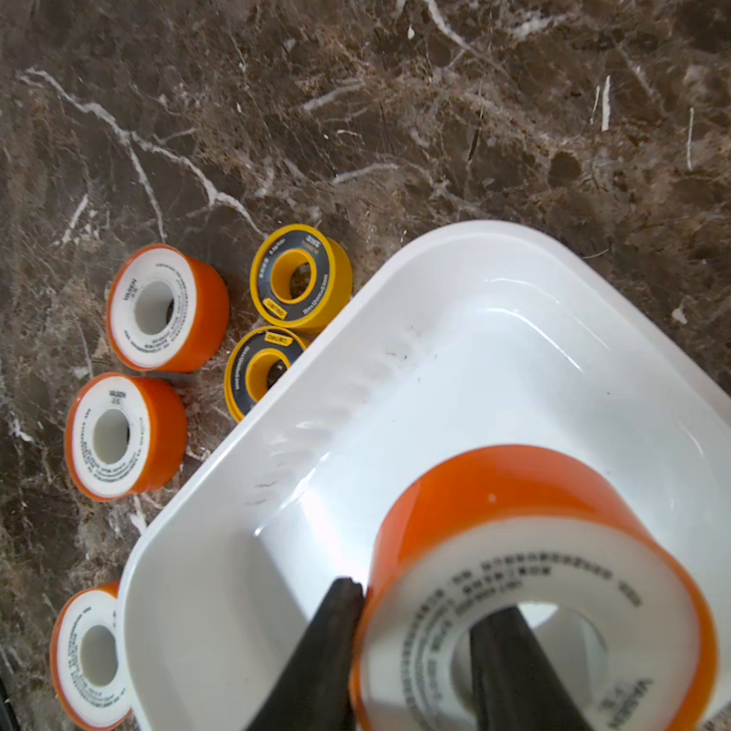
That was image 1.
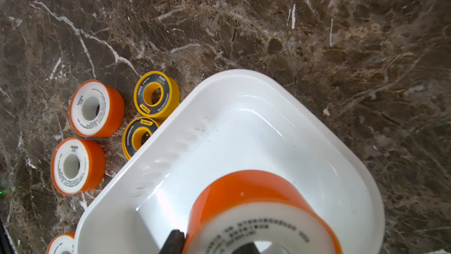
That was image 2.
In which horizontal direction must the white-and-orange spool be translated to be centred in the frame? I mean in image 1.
right
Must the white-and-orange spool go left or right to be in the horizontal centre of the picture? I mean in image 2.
right
